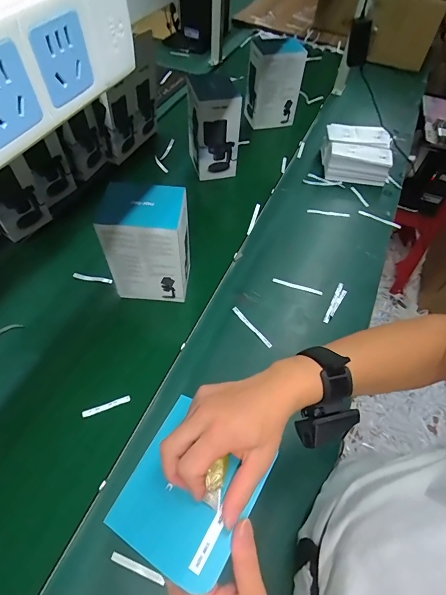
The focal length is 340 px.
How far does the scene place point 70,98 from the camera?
0.178 m

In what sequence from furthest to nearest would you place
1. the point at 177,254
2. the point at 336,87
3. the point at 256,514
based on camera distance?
the point at 336,87 > the point at 256,514 > the point at 177,254

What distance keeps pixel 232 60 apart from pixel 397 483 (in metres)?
1.549

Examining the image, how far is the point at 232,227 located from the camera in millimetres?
1008

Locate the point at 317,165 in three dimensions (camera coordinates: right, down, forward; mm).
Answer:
(292, -407, 1044)

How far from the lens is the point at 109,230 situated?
595 mm

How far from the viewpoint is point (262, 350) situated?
2.335ft

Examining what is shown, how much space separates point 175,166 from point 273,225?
0.377m

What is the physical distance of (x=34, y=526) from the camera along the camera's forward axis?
0.648 meters

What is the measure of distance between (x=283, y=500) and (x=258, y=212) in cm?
70.5

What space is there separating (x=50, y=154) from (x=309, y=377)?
0.861 metres

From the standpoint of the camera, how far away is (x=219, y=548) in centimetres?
28.3

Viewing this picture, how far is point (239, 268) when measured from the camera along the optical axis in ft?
2.685

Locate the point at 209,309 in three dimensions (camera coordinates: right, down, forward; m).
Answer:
(-0.029, 0.027, 0.746)

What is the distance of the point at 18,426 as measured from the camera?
69.3 centimetres

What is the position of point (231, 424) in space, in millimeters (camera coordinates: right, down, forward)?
(7, 111, 295)

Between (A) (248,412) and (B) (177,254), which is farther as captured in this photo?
(B) (177,254)

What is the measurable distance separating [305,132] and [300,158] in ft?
0.670

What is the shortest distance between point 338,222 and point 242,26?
1.376 metres

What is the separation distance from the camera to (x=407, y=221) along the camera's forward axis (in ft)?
4.547

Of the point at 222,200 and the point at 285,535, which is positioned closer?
the point at 285,535

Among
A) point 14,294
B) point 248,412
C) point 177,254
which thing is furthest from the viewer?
point 14,294

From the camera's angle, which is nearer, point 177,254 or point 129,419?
point 177,254
